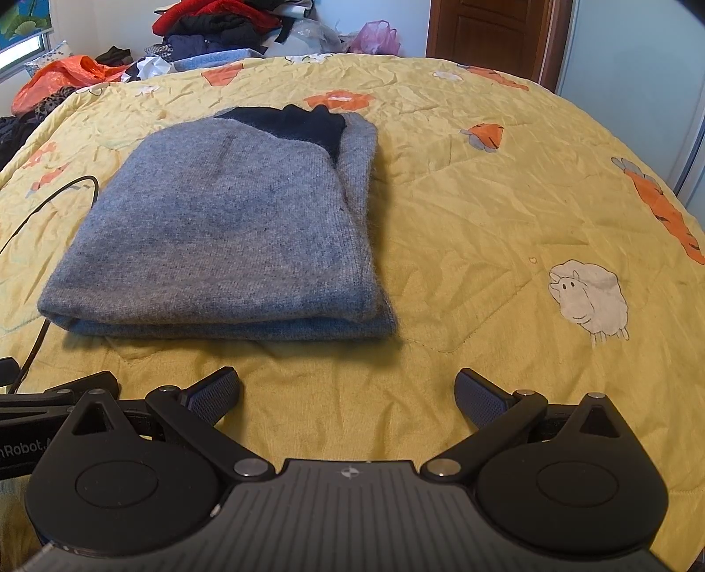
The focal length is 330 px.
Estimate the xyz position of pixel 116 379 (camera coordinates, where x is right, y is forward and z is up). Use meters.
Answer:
(-0.124, 0.140, -0.046)

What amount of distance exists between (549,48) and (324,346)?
5.103 feet

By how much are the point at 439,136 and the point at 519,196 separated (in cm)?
11.7

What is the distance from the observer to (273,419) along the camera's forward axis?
0.13m

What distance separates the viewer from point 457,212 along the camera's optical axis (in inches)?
8.85

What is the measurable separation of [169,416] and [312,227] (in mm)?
113

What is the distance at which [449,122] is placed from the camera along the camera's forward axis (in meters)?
0.34

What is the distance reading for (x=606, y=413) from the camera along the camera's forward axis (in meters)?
0.06

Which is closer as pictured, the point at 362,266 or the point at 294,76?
the point at 362,266

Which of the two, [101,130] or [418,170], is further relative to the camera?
[101,130]

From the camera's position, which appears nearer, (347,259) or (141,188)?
(347,259)

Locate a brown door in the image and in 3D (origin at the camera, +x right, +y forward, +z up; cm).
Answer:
(489, 31), at (100.8, 159.6, 187.3)

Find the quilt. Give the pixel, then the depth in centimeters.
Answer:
(506, 211), 22.8 centimeters

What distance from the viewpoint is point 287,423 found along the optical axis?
0.13 metres

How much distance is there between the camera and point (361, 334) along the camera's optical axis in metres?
0.15

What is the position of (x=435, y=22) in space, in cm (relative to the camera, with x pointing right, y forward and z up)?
(60.4, 160.9, 187.0)

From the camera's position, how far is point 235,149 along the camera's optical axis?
22.4 centimetres

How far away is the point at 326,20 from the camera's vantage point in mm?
1665

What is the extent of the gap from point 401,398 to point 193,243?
5.56 inches
